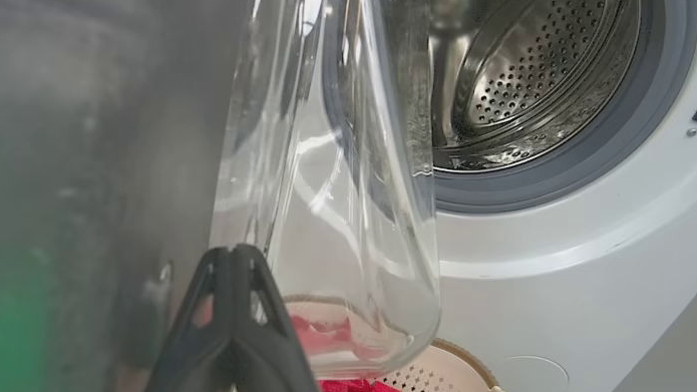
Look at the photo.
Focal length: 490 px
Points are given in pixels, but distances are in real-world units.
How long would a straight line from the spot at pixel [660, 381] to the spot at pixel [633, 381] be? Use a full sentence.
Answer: The spot at pixel [633, 381] lies at a distance from the spot at pixel [660, 381] of about 51 mm.
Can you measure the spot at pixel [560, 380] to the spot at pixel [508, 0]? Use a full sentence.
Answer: The distance separating the spot at pixel [560, 380] and the spot at pixel [508, 0] is roughly 492 mm.
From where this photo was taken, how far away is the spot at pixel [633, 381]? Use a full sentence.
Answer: The spot at pixel [633, 381] appears at a camera distance of 844 mm.
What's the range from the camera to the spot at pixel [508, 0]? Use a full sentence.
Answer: The camera sees the spot at pixel [508, 0] at a depth of 721 mm.
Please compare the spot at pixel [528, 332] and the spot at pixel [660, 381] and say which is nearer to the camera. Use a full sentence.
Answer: Of the spot at pixel [528, 332] and the spot at pixel [660, 381], the lower depth value goes to the spot at pixel [528, 332].
